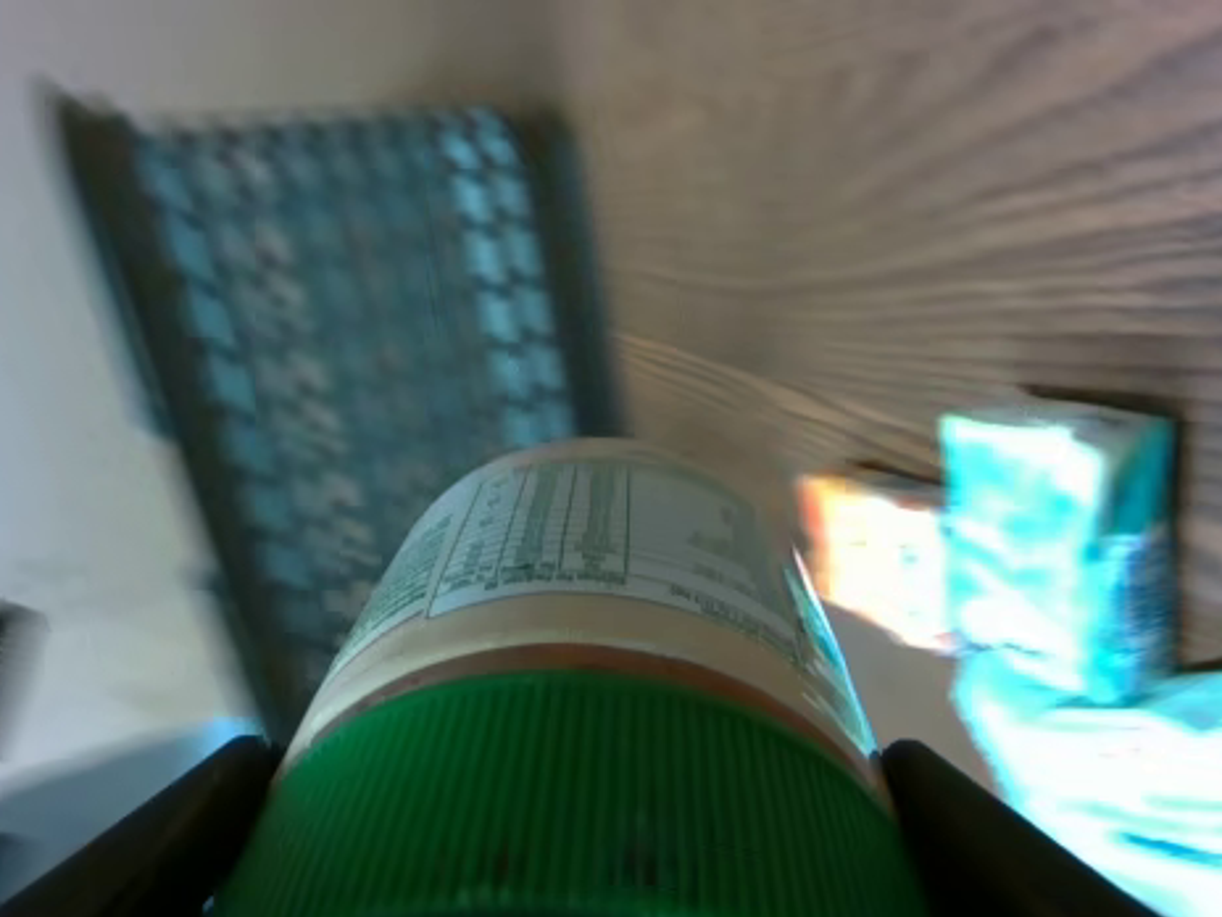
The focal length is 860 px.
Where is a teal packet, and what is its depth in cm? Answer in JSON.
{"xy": [1057, 465], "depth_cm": 21.1}
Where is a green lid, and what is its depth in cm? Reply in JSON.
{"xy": [543, 807], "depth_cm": 6.4}
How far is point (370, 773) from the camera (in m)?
0.071
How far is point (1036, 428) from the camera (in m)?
0.218
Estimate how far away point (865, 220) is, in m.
0.298
